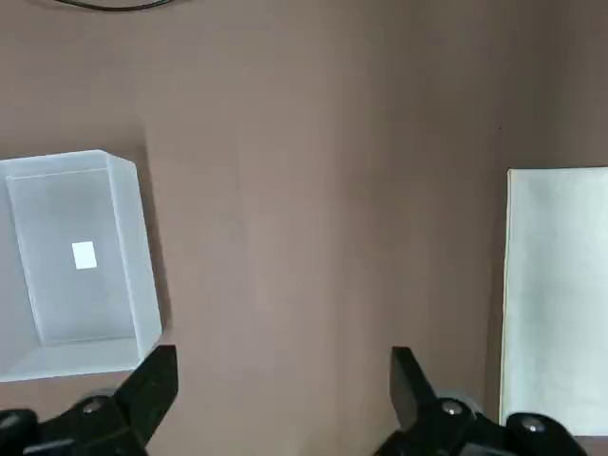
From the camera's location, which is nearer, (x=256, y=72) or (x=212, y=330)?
(x=256, y=72)

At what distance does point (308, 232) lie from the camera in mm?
614

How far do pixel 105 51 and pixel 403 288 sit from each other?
0.618 meters

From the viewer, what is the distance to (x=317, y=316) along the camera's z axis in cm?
63.3

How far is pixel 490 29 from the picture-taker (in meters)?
0.569

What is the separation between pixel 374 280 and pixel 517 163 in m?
0.300

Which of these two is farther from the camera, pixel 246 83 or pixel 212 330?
pixel 212 330

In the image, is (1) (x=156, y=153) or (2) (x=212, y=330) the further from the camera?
(2) (x=212, y=330)

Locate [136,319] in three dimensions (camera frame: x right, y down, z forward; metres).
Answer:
(-0.251, 0.128, 0.543)

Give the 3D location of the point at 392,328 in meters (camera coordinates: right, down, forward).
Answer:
(0.150, 0.164, 0.634)

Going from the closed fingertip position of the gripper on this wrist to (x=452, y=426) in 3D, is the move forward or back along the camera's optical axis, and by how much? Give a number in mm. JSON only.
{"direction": "back", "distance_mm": 67}

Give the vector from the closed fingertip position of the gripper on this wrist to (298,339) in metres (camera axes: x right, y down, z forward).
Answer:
(-0.004, 0.134, 0.483)

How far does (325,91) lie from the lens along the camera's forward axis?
1.917ft

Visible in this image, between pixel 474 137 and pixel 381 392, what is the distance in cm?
46.3

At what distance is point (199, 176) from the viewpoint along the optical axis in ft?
1.983

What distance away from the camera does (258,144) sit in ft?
1.957

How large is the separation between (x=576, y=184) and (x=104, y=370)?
796 millimetres

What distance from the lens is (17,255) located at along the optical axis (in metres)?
0.619

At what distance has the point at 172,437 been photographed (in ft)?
2.188

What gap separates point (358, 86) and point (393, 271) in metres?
0.305

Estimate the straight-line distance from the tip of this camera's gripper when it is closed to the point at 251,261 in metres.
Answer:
0.473

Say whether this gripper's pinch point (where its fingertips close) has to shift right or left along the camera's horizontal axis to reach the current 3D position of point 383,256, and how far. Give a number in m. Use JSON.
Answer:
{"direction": "right", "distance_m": 0.138}

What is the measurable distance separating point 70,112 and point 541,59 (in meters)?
0.756

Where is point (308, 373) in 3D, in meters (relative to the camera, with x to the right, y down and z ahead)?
(0.005, 0.247, 0.647)

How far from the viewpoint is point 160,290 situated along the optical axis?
24.82 inches
